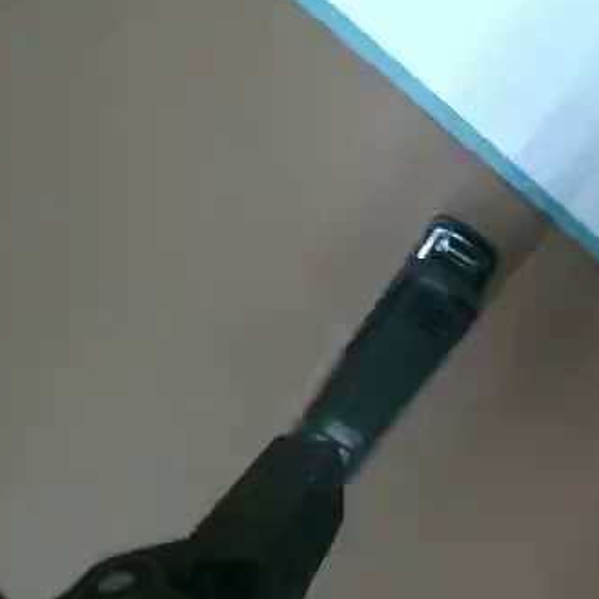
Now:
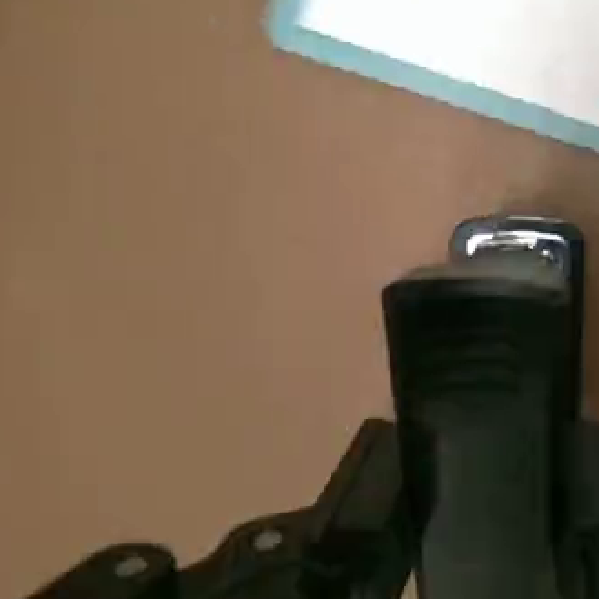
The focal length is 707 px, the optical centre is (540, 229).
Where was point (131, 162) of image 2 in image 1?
[129, 19]
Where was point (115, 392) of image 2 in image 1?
[49, 185]
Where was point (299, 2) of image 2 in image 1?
out of view
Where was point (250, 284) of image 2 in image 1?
[190, 147]
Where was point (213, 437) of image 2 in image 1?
[117, 247]
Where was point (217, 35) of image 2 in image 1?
out of view
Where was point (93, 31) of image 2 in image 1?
out of view
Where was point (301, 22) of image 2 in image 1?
out of view
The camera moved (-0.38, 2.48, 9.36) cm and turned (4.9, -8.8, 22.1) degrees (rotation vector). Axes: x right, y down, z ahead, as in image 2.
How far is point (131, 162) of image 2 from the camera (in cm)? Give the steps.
In image 1: (129, 19)
Lens distortion: small
Without the rotation = (129, 19) rotated by (-4.9, 8.8, -22.1) degrees = (233, 230)
Shift in x = 233 - 131 = 102 px
Pixels from centre = 233 - 540 = -307 px
Depth = (focal length * move right - pixels from centre * move ahead) / shift = (707 * (-0.38) - (-307) * 9.36) / 102 = (-268.66 - (-2873.52)) / 102 = 2604.86 / 102 = 25.5 cm
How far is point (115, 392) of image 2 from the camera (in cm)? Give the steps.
In image 1: (49, 185)
Lens distortion: too large to triangulate
Depth by eye ≈ 27.4 cm
